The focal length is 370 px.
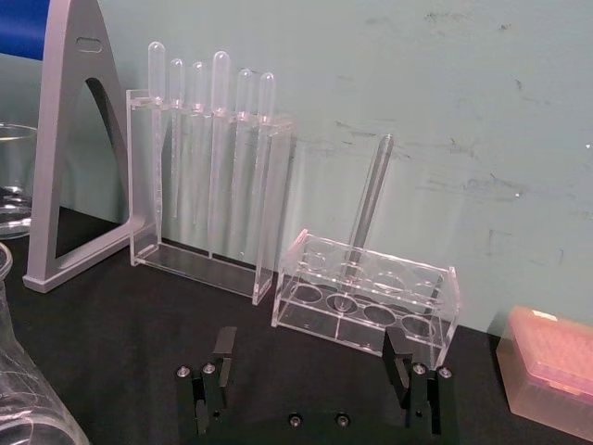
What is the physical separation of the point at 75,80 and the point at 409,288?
376mm

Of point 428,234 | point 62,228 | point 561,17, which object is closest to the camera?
point 561,17

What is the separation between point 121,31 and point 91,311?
0.300 metres

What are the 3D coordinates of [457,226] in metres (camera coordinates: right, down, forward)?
(0.160, 0.004, 0.356)

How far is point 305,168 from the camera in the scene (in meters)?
0.387

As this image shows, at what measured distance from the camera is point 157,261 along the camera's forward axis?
41.0 centimetres

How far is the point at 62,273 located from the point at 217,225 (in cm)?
16.6

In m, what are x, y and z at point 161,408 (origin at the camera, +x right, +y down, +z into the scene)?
(-0.093, 0.130, 0.254)

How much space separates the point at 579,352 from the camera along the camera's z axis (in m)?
0.293

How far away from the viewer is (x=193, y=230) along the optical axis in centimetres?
45.6

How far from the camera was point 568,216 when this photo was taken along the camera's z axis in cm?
32.3

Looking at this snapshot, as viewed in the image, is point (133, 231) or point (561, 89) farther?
point (133, 231)

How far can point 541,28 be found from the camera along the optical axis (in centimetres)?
28.3

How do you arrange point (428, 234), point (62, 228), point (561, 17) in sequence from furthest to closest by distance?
1. point (62, 228)
2. point (428, 234)
3. point (561, 17)

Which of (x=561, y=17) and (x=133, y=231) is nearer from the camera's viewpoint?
(x=561, y=17)

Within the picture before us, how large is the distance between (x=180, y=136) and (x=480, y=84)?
300 millimetres

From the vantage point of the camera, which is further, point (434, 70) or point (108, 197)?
point (108, 197)

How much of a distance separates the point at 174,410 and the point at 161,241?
0.246 m

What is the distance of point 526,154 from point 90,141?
1.604 ft

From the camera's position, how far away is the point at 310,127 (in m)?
0.369

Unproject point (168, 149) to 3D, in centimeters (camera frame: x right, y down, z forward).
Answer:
(-14.0, -8.1, 40.3)

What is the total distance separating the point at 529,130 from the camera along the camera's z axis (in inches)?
12.18

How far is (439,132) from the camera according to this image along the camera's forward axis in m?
0.332
